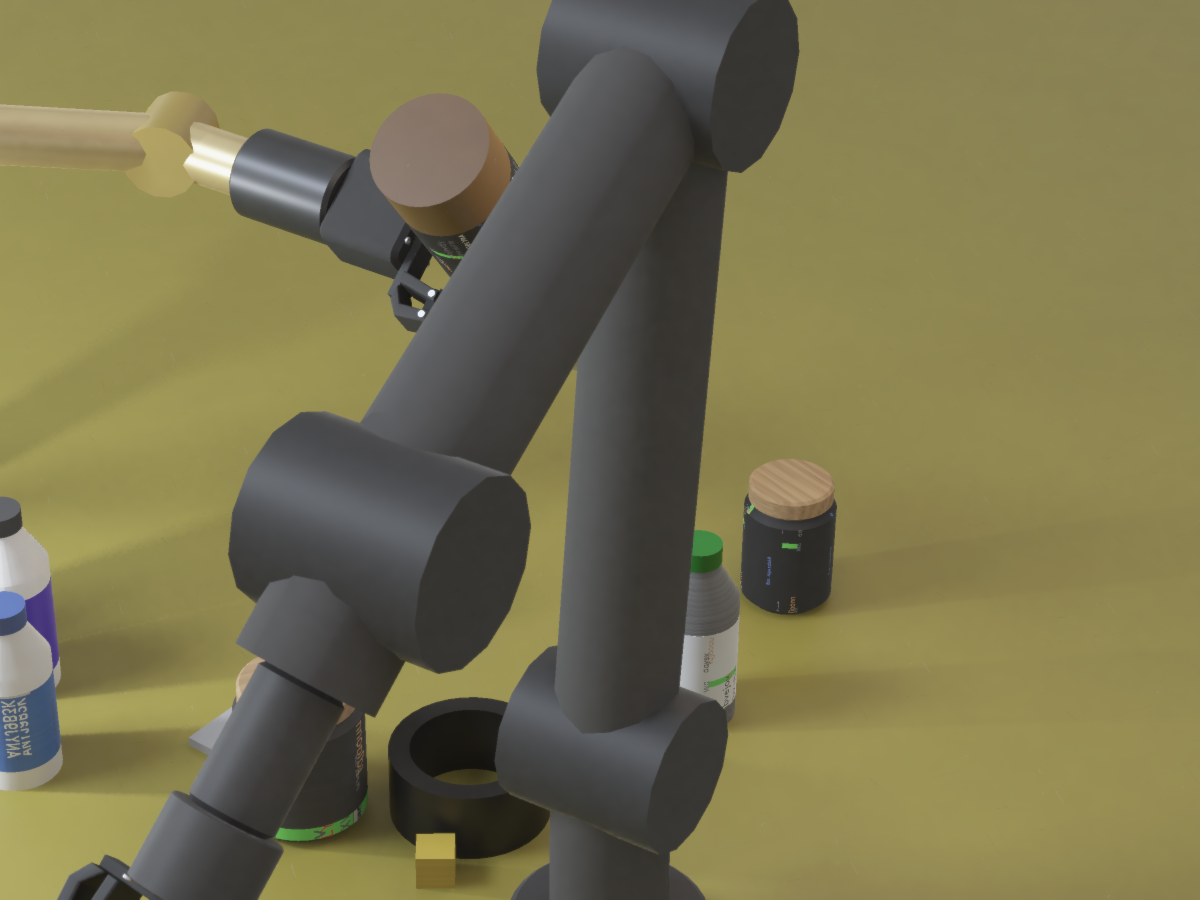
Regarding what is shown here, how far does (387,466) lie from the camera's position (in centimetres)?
124.3

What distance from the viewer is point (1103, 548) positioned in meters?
2.09

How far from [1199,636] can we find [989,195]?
66.8cm

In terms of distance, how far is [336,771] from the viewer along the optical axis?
177.1cm

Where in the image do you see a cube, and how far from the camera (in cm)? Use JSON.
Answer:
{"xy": [435, 861], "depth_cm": 175.1}

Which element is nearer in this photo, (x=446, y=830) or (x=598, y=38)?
(x=598, y=38)

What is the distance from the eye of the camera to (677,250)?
145.4 centimetres

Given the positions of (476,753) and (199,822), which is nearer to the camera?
(199,822)

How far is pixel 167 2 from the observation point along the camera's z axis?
2.89 m

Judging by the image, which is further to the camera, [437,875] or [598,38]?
[437,875]

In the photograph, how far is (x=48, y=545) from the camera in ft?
6.80

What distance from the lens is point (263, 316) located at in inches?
92.77

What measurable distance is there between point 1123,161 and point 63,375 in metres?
0.98

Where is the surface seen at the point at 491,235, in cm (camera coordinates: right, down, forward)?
(-5.0, -10.0, 134.1)

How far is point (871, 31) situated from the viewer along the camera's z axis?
9.367 feet

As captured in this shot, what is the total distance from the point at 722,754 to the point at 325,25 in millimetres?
1386

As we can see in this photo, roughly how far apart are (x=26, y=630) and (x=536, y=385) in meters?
0.61

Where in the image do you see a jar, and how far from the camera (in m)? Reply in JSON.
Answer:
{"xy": [788, 537], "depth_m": 1.970}

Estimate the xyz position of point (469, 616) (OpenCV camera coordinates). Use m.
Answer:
(-0.057, 0.073, 1.261)
